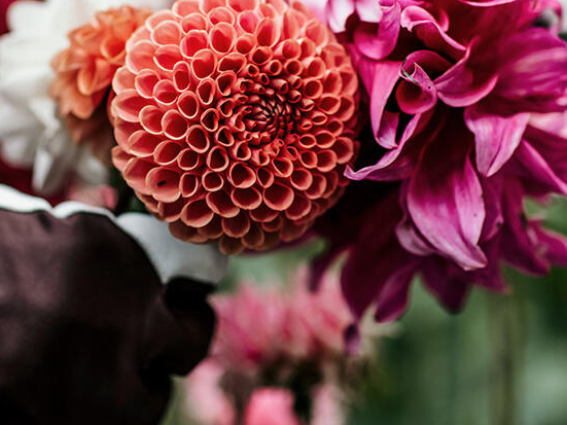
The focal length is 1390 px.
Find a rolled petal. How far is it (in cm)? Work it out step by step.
Pixel: (448, 203)
Edges: (432, 142), (464, 269)
Apparent size = sqrt((464 - 432)^2 + (269 - 142)^2) = 131 px
True size: about 4.4 cm
Distance = focal length * true size / apparent size = 1390 * 4.4 / 131 = 46.7 cm
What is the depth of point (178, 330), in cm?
49.5
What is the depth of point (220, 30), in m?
0.456
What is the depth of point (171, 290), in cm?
50.3
